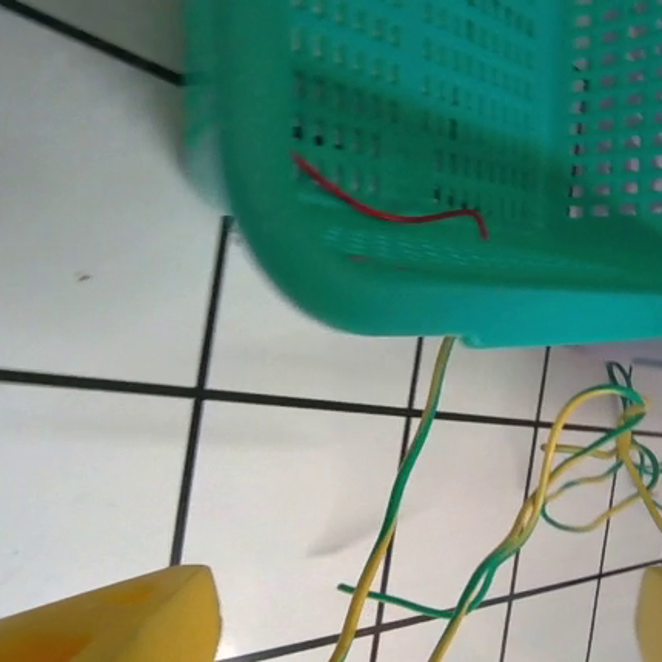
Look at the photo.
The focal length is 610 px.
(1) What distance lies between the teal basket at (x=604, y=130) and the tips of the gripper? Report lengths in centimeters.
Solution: 27.8
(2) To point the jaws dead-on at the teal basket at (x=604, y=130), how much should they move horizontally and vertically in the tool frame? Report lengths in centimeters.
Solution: 9.0 right, then 4.6 up
